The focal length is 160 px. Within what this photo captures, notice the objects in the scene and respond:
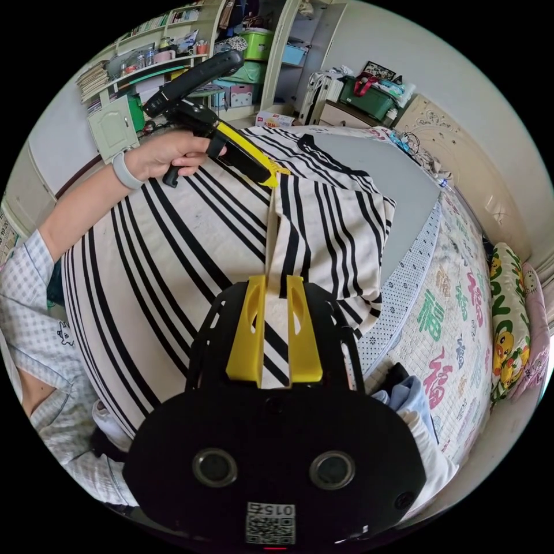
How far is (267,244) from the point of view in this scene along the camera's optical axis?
0.201 metres

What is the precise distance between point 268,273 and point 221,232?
0.083 m

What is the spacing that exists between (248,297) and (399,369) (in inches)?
9.39

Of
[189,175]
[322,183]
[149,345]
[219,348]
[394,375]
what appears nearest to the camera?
[219,348]

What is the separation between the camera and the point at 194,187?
222 millimetres

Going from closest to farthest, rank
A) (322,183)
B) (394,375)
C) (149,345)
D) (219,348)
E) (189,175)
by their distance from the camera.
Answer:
1. (219,348)
2. (149,345)
3. (394,375)
4. (189,175)
5. (322,183)

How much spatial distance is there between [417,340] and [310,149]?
480 mm

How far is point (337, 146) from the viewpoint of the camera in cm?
38.8

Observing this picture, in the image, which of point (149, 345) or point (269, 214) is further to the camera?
point (269, 214)

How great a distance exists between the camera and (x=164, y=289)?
16.1cm

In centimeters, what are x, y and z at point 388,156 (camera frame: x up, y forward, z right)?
(54.9, 49.8, 49.4)

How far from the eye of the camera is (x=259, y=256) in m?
0.198

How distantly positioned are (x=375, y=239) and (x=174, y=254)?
298 mm

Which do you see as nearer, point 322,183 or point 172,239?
point 172,239

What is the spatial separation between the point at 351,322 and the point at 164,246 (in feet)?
0.842

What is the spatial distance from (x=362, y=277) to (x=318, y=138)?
0.480 metres

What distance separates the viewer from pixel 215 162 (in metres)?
0.254

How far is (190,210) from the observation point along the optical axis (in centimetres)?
20.5

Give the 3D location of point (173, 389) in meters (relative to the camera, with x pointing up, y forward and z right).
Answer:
(-0.116, 0.127, -0.110)

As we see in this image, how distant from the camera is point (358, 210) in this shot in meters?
0.259

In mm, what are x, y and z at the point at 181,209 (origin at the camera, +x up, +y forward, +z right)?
(104, 203, -142)

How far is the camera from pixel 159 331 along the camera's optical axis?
14.5 cm

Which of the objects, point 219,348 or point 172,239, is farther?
point 172,239
